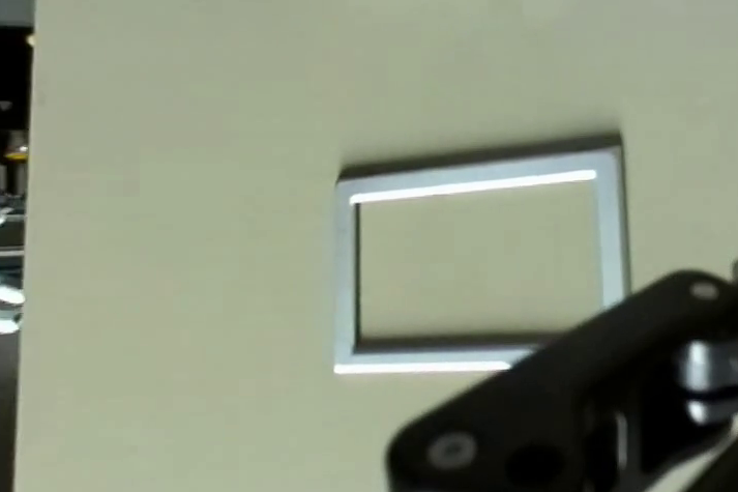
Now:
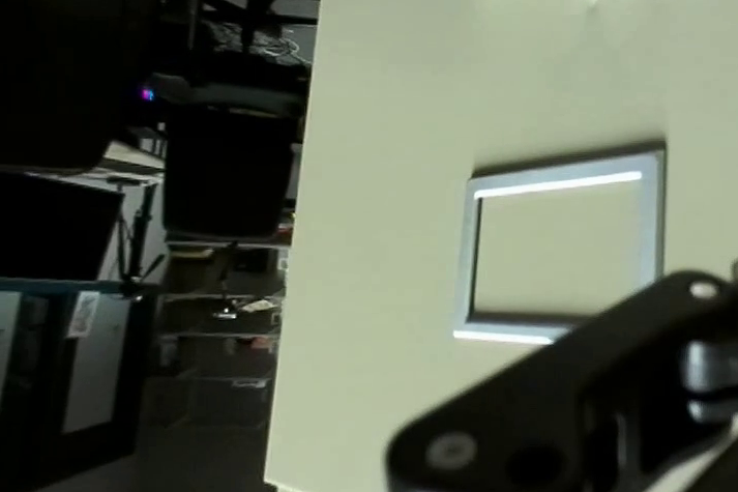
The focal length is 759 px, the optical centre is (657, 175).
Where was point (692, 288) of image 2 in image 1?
on the gripper
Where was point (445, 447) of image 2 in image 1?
on the gripper
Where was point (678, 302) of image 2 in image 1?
on the gripper
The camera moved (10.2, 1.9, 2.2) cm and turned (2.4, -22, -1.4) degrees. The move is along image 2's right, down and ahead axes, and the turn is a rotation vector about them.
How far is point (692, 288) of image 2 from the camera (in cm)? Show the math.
Same point in image 1: it moves with the camera, so can't triangulate
Depth ≈ 11.9 cm
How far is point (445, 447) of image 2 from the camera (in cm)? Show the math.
Same point in image 1: it moves with the camera, so can't triangulate
Depth ≈ 8.6 cm
